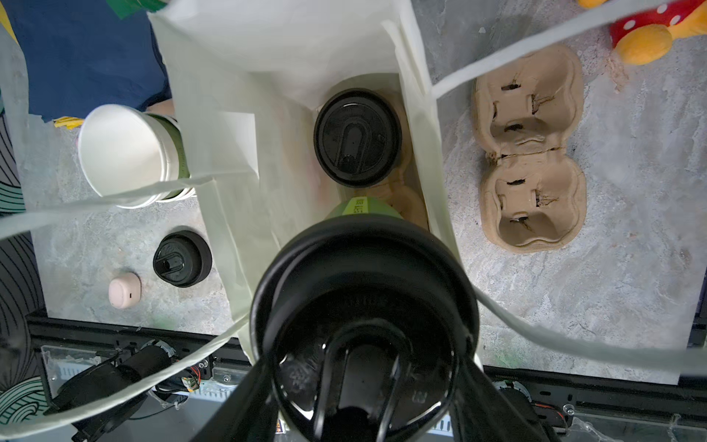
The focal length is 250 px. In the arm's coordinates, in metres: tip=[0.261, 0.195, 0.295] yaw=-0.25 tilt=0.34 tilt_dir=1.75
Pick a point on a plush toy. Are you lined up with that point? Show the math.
Plush toy: at (644, 34)
Going straight down, the gripper lands at: (360, 359)
Gap right in the image ≈ 0.263 m
Gap up in the image ≈ 0.202 m
Image right, in the arm's axes = (cos(yaw), sin(yaw)) = (cos(-0.25), sin(-0.25)) = (0.969, -0.247)
Image up, in the arm's axes = (-sin(yaw), cos(yaw)) = (0.247, 0.969)
Move = gap right × image right + gap up × image up = 0.263 × (0.969, -0.247) + 0.202 × (0.247, 0.969) = (0.305, 0.131) m
New position = tip + move = (0.261, 0.195) + (0.305, 0.131) = (0.566, 0.326) m
Distance to move = √(0.305² + 0.131²) = 0.332 m
Lined up (within 0.02 m)? 0.332 ≥ 0.02, so no
